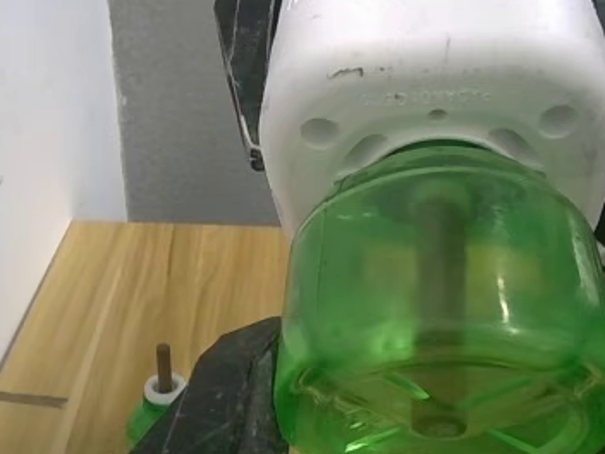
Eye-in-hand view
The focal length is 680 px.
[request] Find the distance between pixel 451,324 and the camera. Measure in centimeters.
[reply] 6.9 centimeters
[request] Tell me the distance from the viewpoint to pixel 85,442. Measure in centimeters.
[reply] 37.1 centimeters
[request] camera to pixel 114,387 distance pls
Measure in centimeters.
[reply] 41.0 centimeters
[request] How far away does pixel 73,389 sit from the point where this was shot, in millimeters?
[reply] 408 millimeters
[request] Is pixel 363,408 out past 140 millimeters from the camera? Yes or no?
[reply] no
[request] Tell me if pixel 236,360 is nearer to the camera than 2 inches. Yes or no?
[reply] no
